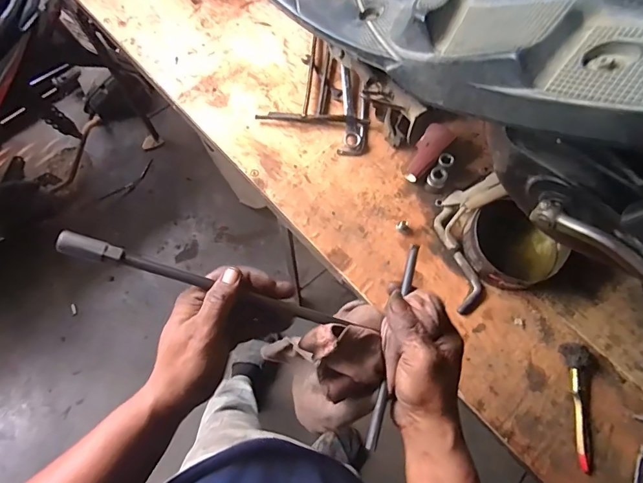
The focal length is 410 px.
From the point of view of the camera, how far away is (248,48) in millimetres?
812

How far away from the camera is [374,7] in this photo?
0.47m

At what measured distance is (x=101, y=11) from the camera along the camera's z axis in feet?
2.75

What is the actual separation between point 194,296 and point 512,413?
47.9cm

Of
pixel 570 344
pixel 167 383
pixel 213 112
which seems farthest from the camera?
pixel 213 112

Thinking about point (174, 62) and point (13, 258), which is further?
point (13, 258)

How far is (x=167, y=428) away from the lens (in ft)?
1.17

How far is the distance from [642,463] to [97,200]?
1.57 metres

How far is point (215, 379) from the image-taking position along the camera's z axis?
37.8cm

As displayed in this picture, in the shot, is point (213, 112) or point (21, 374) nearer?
point (213, 112)

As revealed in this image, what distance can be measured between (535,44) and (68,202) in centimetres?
152.8

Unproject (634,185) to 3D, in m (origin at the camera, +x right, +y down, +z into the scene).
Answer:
(0.251, -0.045, 0.330)

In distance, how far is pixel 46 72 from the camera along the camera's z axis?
59.42 inches

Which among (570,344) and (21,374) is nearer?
(570,344)

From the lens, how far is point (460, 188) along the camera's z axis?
0.69 meters

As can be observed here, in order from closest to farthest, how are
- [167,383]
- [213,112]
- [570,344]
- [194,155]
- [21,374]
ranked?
[167,383], [570,344], [213,112], [21,374], [194,155]

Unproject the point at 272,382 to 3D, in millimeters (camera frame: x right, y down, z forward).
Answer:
(-146, 414, 1213)

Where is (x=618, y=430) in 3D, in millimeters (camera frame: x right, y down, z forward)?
(408, 259, 566)

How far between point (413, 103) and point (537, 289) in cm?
36.5

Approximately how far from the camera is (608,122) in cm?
24.0

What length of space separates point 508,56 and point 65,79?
1.74 m

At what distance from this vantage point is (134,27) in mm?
830

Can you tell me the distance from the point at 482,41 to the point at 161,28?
2.414ft
